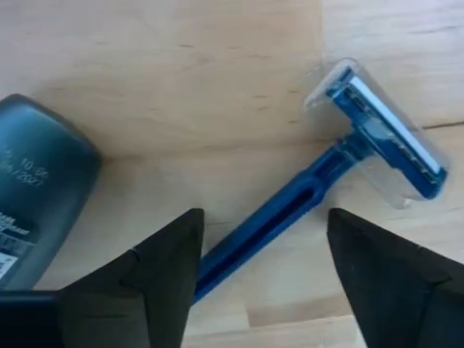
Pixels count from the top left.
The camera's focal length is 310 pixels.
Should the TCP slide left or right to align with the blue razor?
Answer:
right
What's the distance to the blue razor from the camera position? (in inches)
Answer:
3.5 in
